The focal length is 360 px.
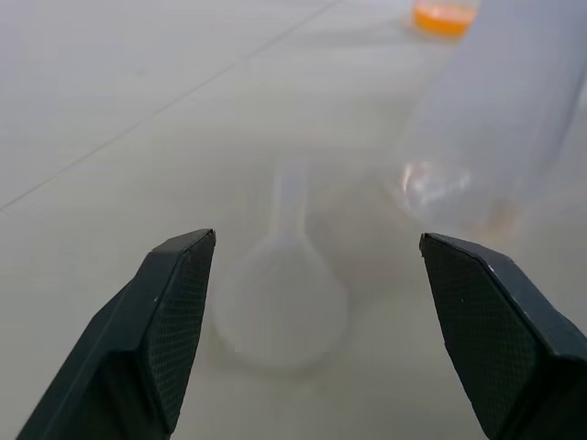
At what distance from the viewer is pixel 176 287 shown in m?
0.069

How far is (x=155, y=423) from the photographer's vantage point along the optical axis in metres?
0.064

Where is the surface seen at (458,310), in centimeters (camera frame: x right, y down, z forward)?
(3.6, 2.0, 7.9)

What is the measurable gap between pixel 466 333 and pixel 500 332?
0.42 inches

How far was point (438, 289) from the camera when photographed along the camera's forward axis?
0.293ft

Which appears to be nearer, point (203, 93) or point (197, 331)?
point (197, 331)

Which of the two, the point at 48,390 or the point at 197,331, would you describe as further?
the point at 197,331

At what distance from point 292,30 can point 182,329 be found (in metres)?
0.369

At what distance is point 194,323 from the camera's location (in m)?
0.080

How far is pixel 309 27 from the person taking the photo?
14.80 inches

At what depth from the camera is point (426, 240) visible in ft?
0.324

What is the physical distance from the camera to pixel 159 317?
6.2 cm

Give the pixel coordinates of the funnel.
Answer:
(280,302)

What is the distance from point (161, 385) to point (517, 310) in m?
0.063

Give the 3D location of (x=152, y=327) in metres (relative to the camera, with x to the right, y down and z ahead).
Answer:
(-0.023, 0.018, 0.060)

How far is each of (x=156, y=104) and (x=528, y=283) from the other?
261mm

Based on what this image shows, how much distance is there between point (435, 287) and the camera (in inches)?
3.61
